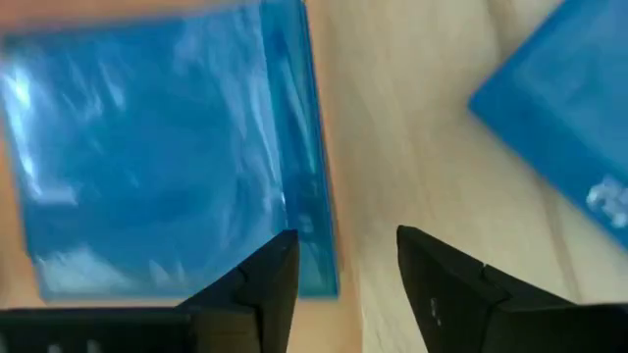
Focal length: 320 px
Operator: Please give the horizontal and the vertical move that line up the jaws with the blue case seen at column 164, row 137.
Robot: Left by 9.1cm; up by 1.9cm
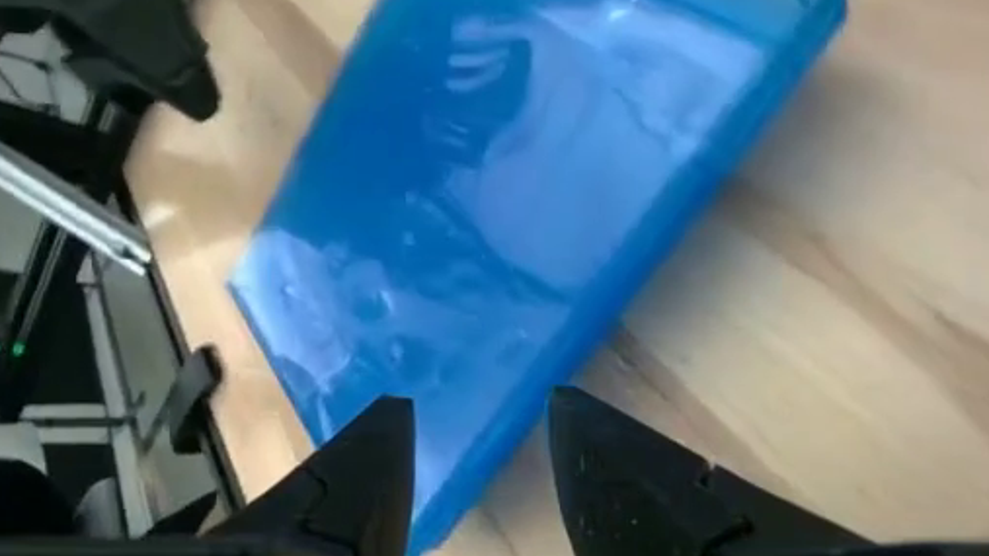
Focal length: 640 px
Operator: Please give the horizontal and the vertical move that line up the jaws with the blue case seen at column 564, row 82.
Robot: Right by 2.3cm; up by 5.2cm
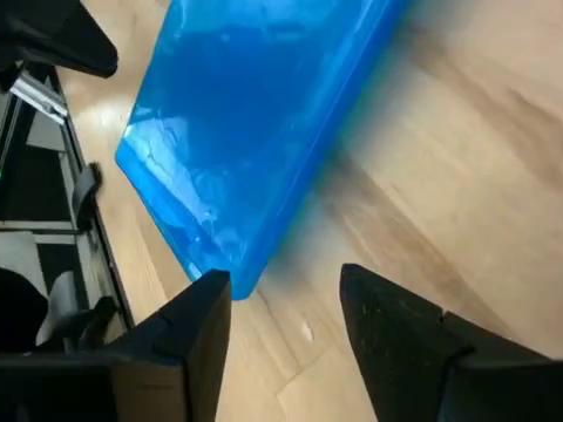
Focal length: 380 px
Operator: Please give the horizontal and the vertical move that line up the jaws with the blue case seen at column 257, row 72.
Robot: Left by 0.8cm; up by 5.5cm
